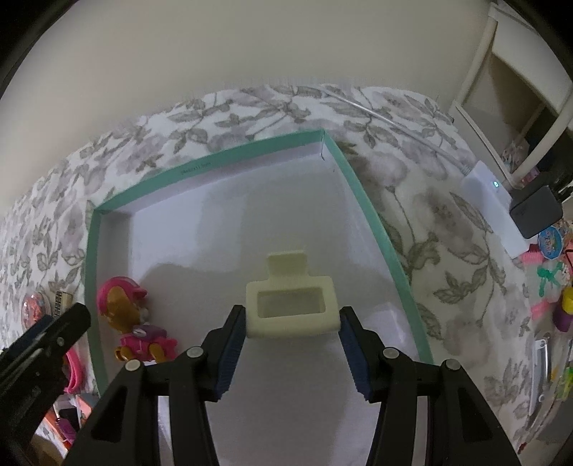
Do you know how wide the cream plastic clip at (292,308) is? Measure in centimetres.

4.8 centimetres

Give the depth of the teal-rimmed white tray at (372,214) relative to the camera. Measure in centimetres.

14.0 centimetres

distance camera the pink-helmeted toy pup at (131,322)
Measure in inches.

4.5 inches

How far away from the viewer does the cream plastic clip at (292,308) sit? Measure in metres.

0.115 metres

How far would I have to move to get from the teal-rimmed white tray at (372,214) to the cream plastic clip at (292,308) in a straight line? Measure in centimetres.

8.1 centimetres

